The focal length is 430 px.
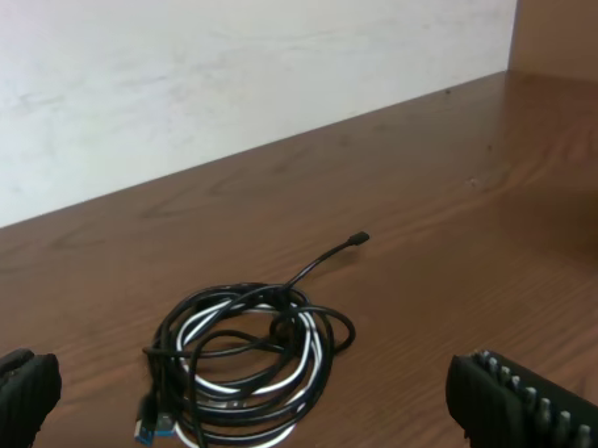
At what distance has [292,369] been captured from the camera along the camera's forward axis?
1.013 ft

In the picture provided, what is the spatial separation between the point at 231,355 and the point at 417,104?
0.660 metres

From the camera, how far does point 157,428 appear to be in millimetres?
269

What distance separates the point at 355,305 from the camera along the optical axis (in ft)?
1.201

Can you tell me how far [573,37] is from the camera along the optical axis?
88.1 centimetres

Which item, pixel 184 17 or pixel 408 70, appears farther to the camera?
pixel 408 70

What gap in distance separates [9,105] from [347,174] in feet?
1.408

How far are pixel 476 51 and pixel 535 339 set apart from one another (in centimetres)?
75.7

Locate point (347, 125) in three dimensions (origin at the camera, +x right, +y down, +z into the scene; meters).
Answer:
(0.082, -0.171, 0.754)

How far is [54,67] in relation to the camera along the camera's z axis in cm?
48.4

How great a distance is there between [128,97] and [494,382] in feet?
1.858

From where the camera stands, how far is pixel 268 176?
598 millimetres

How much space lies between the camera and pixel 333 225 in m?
0.478

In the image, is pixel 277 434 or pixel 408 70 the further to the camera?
pixel 408 70

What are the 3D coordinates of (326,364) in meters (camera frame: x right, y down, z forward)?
(0.018, 0.097, 0.297)

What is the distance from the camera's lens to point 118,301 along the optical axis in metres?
0.382

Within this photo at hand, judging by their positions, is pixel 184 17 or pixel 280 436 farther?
pixel 184 17

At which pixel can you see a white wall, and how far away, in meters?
(95,78), 0.514 meters
